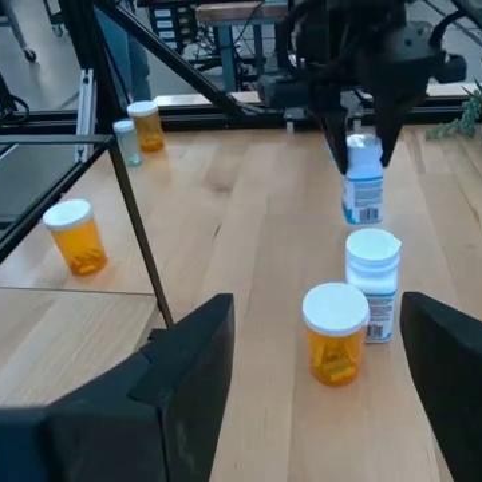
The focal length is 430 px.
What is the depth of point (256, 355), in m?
0.347
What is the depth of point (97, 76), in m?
0.699
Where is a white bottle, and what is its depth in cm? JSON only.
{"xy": [374, 245], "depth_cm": 31.8}
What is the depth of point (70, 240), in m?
0.415
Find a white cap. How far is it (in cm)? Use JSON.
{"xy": [335, 308], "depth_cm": 29.3}
